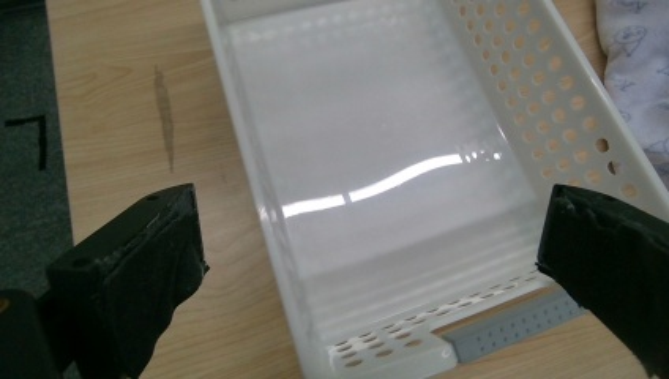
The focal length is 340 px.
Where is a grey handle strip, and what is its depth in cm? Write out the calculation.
Pixel: (513, 330)
Edges: (507, 309), (520, 341)
Apparent span = sqrt((520 - 507)^2 + (341 - 309)^2) = 35 px
Physical span ≈ 1.5 cm
Distance from the camera = focal length * physical span / apparent span = 340 * 1.5 / 35 = 14.6 cm
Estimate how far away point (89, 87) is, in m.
0.263
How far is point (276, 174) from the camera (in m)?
0.253
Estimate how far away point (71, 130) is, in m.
0.252
